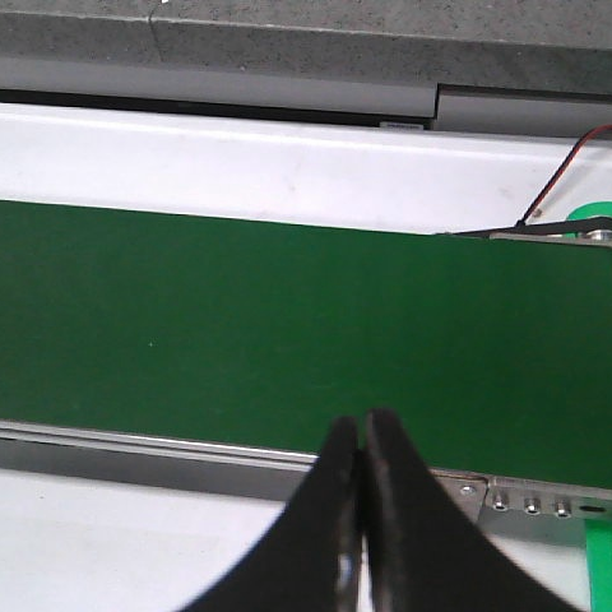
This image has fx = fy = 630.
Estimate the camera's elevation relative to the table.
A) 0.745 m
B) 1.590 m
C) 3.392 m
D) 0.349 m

D

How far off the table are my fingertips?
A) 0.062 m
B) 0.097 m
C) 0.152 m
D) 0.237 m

D

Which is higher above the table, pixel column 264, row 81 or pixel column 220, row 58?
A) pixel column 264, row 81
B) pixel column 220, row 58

B

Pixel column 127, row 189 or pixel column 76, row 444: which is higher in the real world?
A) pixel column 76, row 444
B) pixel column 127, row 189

A

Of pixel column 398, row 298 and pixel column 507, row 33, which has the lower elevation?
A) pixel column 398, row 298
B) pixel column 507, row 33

A

